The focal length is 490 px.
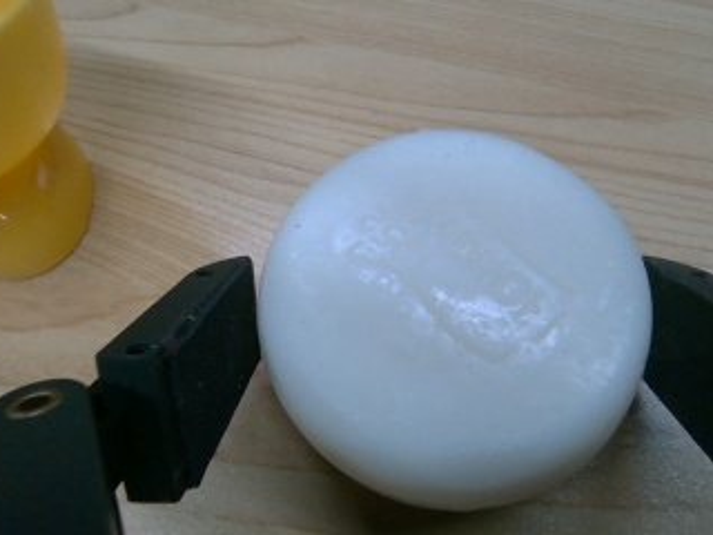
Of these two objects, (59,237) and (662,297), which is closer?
(662,297)

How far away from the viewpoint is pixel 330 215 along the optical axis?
0.243ft

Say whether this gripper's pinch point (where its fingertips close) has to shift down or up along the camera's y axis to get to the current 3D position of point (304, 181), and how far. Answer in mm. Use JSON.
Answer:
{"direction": "up", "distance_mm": 30}

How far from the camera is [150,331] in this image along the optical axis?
2.70 inches

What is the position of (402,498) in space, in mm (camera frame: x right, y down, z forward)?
(6, 30, 63)

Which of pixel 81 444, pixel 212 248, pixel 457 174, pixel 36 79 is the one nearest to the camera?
pixel 81 444

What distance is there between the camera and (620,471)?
0.091 metres

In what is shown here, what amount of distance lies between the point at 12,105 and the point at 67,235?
0.040 m

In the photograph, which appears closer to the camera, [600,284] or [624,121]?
[600,284]

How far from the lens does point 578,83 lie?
0.461ft

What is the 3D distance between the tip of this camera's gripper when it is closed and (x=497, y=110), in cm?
6.3

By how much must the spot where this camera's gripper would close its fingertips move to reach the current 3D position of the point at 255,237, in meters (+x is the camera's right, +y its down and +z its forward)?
(-0.045, -0.014, 0.016)

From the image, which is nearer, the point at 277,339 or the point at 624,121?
the point at 277,339

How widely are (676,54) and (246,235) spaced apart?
0.142 m

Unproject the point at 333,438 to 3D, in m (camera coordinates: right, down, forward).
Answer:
(-0.003, 0.022, 0.063)

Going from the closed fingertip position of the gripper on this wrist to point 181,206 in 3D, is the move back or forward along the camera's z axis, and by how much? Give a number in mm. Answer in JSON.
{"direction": "forward", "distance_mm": 23}

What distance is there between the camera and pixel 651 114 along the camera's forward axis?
0.433 feet

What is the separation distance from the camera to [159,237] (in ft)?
0.428

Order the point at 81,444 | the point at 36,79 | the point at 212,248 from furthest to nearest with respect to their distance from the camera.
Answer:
the point at 212,248 → the point at 36,79 → the point at 81,444

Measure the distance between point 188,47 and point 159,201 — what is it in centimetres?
6.3

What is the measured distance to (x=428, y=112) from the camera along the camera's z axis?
0.463 feet

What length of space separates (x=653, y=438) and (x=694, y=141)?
0.277 feet

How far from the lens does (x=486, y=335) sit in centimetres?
6.3

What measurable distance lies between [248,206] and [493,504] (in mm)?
97

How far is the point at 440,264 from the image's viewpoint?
6.8cm

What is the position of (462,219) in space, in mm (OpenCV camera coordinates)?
(16, -7, 70)
